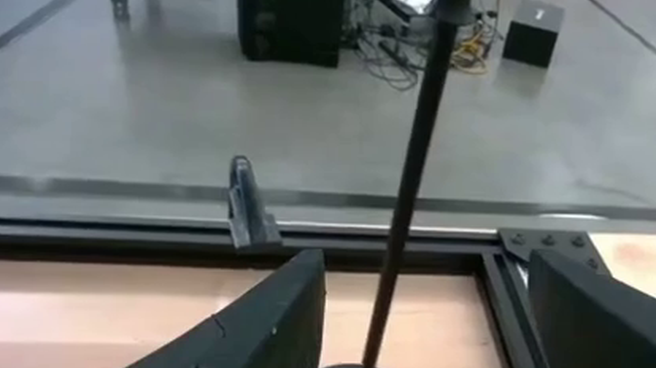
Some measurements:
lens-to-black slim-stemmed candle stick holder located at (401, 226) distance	0.15 m.
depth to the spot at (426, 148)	0.13 m.
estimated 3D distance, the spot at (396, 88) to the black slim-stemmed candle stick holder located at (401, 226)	2.25 m.
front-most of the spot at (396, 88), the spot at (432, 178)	The spot at (432, 178).
